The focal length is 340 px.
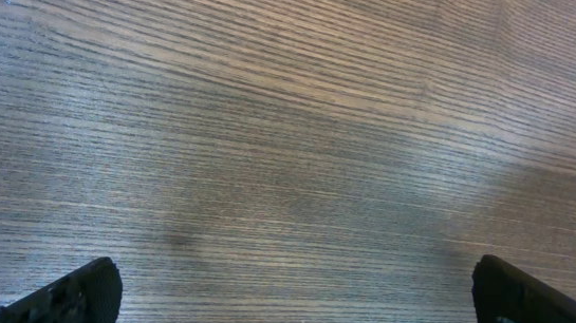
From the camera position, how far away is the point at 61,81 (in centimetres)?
13.1

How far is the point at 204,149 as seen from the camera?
14.3cm

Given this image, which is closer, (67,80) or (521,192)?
(67,80)

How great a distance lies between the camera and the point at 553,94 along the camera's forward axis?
18.2 cm

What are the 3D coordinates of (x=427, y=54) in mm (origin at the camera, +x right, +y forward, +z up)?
(68, 164, 52)

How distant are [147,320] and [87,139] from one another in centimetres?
7.6

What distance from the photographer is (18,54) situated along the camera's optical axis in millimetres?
127

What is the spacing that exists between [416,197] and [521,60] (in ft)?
0.312

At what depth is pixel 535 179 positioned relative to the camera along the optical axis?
0.597 feet

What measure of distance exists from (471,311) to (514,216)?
0.055 meters

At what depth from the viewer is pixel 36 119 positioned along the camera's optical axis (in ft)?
0.426

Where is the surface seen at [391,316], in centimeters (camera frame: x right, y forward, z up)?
(5.1, 16.6, -7.6)

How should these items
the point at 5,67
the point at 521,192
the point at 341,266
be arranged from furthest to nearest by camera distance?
the point at 521,192, the point at 341,266, the point at 5,67

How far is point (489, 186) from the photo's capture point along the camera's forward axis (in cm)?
17.6

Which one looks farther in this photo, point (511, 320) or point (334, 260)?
point (334, 260)

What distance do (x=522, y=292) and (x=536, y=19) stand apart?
0.169m

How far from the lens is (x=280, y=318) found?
15.4 centimetres

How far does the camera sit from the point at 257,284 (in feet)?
0.495

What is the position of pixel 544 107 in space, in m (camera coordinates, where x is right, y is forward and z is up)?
(0.141, 0.181, 0.030)

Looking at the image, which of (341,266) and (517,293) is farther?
(341,266)

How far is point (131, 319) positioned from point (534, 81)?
22.7cm

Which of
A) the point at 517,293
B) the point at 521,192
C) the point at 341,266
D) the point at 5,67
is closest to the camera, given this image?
the point at 517,293

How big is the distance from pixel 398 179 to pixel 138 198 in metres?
0.116
